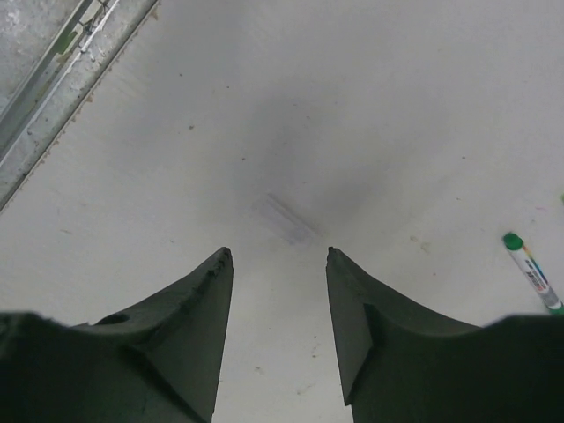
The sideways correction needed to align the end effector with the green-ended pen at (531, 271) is 182 mm right.
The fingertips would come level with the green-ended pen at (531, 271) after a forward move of 44 mm.
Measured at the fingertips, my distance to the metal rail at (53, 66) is 123 mm.
